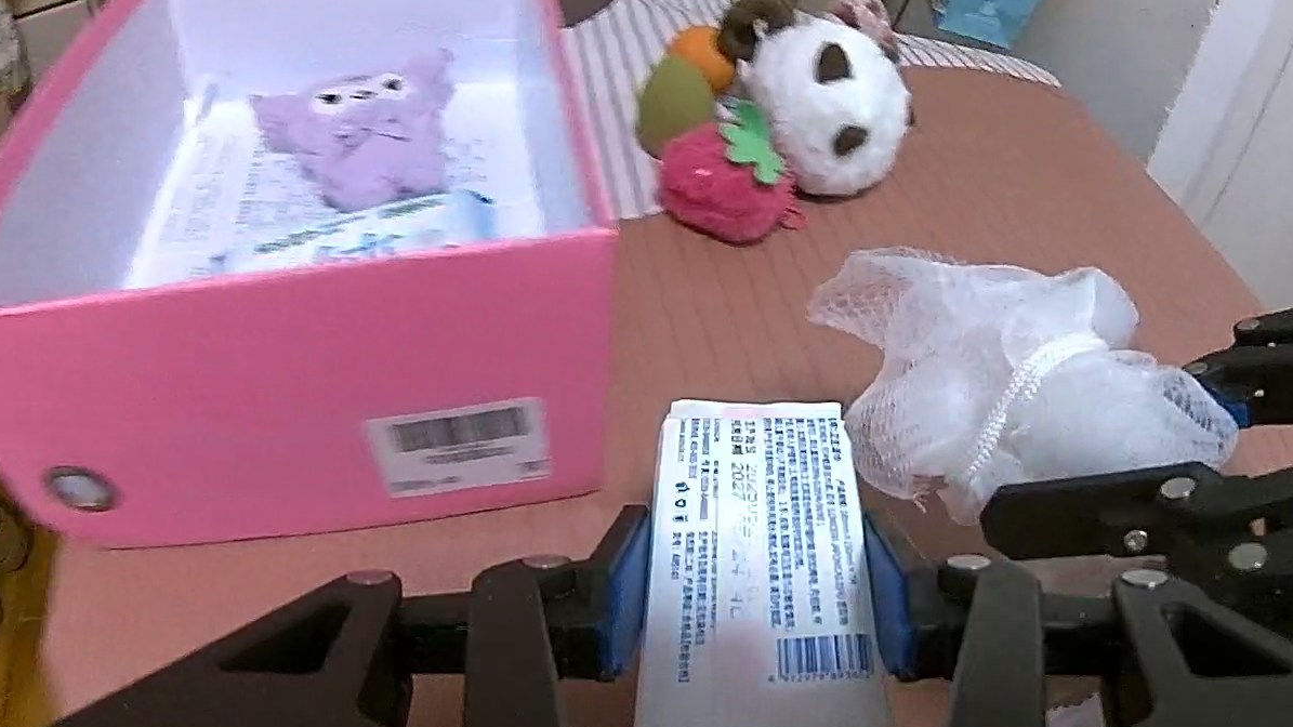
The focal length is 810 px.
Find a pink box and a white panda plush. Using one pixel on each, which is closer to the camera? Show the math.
Pink box: pixel (226, 405), depth ≈ 17.7 cm
White panda plush: pixel (827, 87), depth ≈ 35.5 cm
Comparison: 17.7 < 35.5
Answer: pink box
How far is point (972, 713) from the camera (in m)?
0.066
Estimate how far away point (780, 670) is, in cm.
11.9
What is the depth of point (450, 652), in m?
0.089
